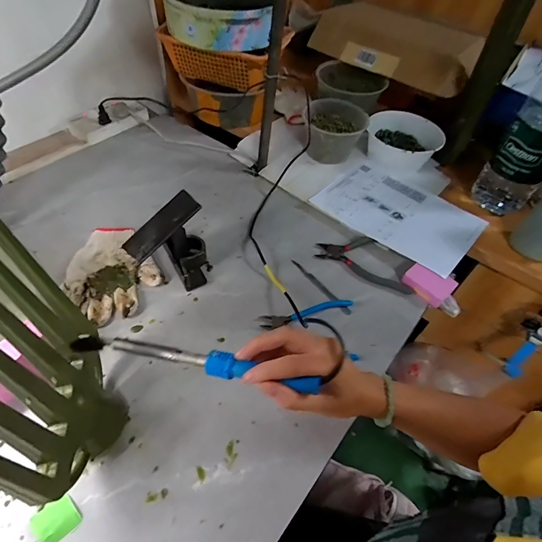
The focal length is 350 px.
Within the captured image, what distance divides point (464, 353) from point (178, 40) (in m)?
0.987

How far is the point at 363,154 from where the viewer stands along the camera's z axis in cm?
86.3

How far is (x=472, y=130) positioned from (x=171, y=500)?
3.191 feet

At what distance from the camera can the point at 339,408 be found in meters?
0.339

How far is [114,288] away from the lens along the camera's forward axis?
0.569m

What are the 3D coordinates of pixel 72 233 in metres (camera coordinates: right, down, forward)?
(-0.373, -0.070, 0.660)

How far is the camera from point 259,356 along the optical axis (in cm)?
34.1

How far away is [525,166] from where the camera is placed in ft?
2.124

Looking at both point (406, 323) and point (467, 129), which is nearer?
point (406, 323)

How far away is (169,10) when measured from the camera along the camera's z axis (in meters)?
0.744

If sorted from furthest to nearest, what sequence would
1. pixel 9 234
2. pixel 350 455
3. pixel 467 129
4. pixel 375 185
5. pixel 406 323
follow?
1. pixel 350 455
2. pixel 467 129
3. pixel 375 185
4. pixel 406 323
5. pixel 9 234

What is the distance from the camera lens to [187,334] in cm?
53.2

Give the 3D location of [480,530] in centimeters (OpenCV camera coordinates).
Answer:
(14.6, 18.1, 24.5)

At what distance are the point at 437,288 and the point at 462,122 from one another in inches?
19.80

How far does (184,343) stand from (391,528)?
1.107 feet

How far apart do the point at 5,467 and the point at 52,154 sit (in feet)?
2.460

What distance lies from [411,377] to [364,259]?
0.414 m

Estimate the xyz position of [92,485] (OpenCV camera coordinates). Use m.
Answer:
(-0.206, 0.249, 0.407)

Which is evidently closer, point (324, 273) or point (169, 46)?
point (324, 273)

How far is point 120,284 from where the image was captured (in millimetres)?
573

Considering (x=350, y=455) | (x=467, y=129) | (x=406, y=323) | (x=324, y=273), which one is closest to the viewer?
(x=406, y=323)

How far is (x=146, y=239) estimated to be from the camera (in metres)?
0.559
